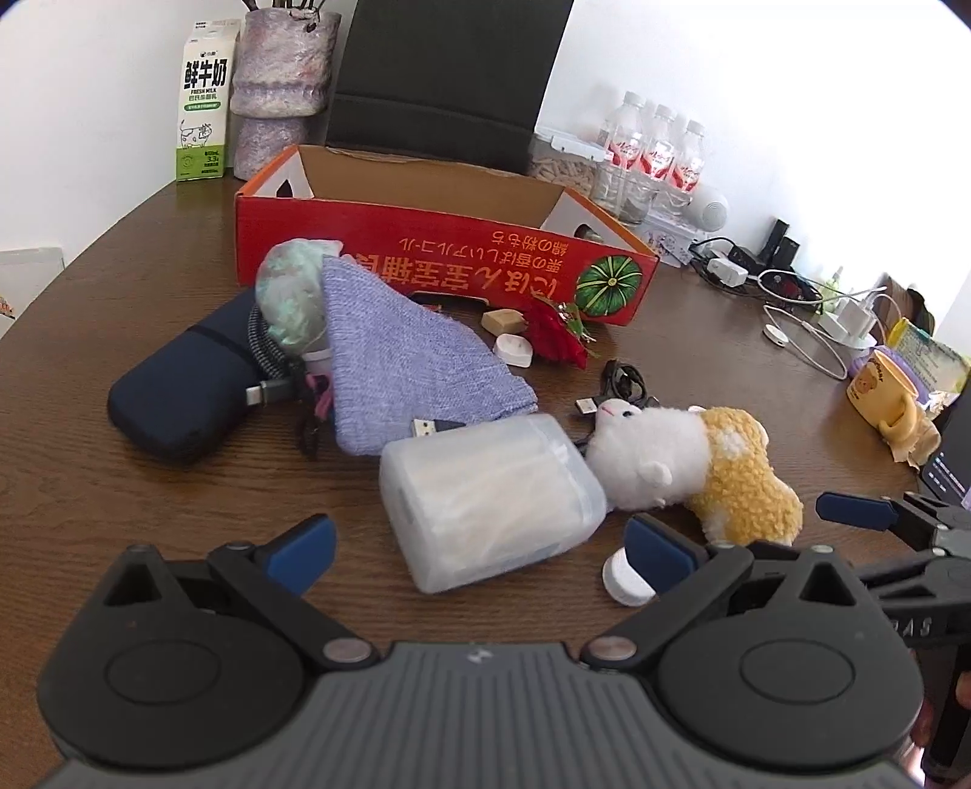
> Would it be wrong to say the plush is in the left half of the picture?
Yes
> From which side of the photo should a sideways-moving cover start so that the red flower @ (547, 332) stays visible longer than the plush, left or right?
Right
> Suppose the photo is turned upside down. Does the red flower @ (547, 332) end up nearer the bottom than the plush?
Yes
